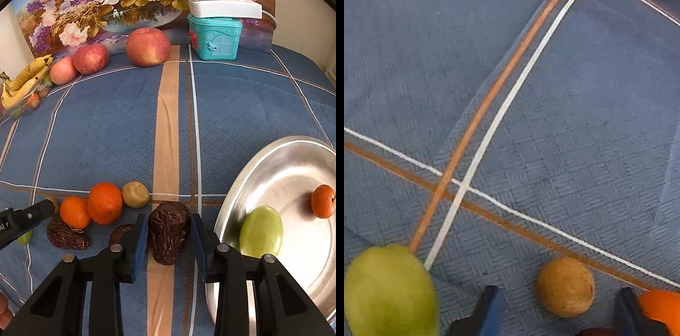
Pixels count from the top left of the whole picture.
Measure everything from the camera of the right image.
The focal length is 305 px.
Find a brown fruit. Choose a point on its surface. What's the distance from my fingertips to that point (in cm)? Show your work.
Where the fingertips would meet: at (554, 292), depth ≈ 13.1 cm
Brown fruit: at (565, 286), depth ≈ 12.0 cm
Ahead = object depth − fingertip depth = 12.0 − 13.1 = -1.1 cm
Right of the fingertips ≈ 0.4 cm
Down from the fingertips ≈ -0.5 cm
Total distance = √(ahead² + right² + down²) = √((-1.1)² + 0.4² + (-0.5)²) = 1.3 cm
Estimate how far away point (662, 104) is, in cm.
18.0
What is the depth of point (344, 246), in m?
0.110
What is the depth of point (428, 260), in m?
0.123
